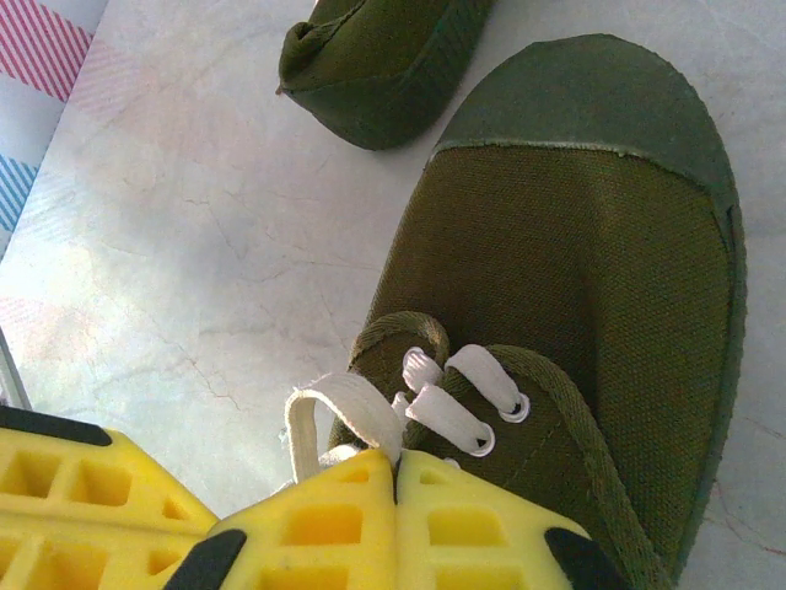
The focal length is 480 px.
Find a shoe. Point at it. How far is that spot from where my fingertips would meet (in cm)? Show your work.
Where the fingertips would meet: pixel (395, 478), depth ≈ 9.3 cm
Shoe: pixel (375, 66), depth ≈ 17.5 cm
Ahead = object depth - fingertip depth = 17.5 - 9.3 = 8.2 cm
Right of the fingertips ≈ -0.6 cm
Down from the fingertips ≈ -11.9 cm
Straight-line distance = √(ahead² + right² + down²) = √(8.2² + (-0.6)² + (-11.9)²) = 14.5 cm
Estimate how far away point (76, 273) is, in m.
0.416
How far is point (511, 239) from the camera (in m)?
0.135
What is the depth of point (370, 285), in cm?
21.3
